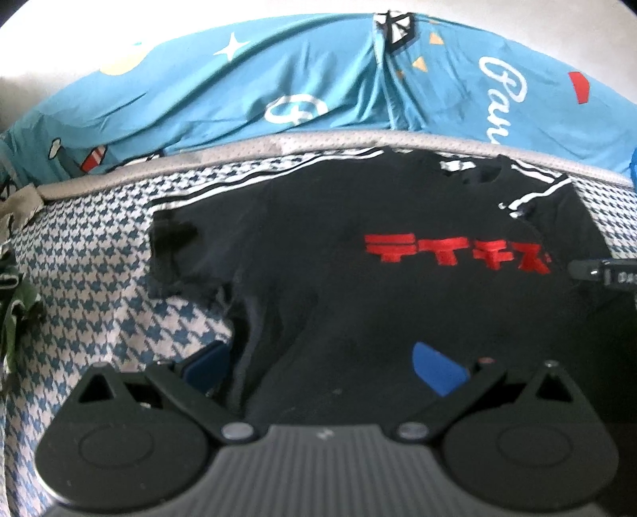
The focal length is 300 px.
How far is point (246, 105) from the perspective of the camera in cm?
31.9

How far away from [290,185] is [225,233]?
0.250 ft

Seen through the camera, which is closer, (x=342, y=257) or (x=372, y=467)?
(x=372, y=467)

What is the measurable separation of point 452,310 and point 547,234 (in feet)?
0.489

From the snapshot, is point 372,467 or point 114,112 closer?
point 372,467

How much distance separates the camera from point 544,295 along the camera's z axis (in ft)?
0.661

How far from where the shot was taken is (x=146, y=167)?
1.091 ft

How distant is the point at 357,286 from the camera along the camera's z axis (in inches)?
8.38

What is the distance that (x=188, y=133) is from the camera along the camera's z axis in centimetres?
34.0

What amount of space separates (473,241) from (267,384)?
0.657 ft

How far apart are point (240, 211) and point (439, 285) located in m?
0.185

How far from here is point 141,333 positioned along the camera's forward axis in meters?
0.200

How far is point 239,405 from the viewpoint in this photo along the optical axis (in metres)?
0.166

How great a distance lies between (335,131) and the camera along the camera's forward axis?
335mm

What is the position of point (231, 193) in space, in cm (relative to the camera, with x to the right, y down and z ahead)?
(-9.4, -8.0, 27.9)

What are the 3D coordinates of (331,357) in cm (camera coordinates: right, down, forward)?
(0.4, 5.3, 18.4)

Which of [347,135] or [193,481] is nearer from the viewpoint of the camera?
[193,481]

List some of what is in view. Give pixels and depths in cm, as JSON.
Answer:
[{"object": "houndstooth mattress", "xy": [99, 278], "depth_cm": 23.8}, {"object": "black T-shirt", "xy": [358, 286], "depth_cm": 21.2}]
